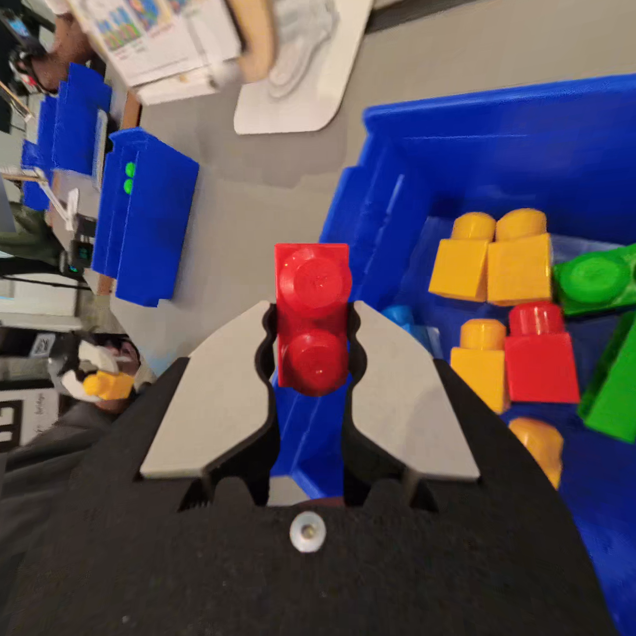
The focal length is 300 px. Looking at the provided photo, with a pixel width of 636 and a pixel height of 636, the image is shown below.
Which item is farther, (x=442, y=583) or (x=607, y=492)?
(x=607, y=492)

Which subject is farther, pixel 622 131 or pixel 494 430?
pixel 622 131

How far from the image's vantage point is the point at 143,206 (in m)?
0.504

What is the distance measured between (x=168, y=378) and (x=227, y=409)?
23 mm

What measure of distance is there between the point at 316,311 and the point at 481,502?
0.248 feet

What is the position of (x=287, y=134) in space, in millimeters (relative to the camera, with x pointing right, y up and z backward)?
(-42, 240, -396)

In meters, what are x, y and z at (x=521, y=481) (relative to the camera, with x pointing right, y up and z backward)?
(0.041, -0.034, -0.060)

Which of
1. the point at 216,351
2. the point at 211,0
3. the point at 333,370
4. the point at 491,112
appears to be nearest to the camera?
the point at 216,351

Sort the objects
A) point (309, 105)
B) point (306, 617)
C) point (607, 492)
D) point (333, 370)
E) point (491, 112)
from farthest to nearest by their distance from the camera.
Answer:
1. point (309, 105)
2. point (607, 492)
3. point (491, 112)
4. point (333, 370)
5. point (306, 617)

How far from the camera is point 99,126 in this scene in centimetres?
82.9

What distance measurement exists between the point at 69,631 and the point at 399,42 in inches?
16.34

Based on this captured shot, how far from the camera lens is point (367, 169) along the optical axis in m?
0.200

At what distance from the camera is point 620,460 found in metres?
0.170

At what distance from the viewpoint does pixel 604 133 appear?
133 millimetres

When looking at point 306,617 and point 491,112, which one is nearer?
point 306,617

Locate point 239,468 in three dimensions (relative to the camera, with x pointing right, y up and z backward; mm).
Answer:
(-18, -35, -66)

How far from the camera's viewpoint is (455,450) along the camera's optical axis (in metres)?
0.066

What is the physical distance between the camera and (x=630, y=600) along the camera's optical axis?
138mm

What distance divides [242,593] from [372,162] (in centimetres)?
21.8

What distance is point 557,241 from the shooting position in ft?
0.654

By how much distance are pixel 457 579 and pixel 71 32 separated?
152.5 cm

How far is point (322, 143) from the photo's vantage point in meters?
0.353

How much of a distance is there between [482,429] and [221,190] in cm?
53.1
